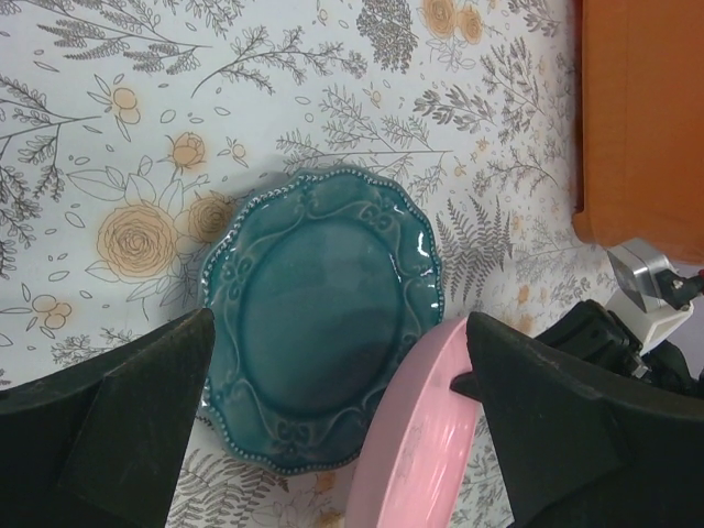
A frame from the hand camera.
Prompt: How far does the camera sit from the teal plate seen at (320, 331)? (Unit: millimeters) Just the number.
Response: 294

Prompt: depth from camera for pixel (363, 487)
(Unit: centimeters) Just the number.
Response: 21

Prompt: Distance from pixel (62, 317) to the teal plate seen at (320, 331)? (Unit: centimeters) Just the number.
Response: 15

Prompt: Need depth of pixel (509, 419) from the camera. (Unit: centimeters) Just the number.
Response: 11

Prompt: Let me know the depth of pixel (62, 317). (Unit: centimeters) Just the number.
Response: 21

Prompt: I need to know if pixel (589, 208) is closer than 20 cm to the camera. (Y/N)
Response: N

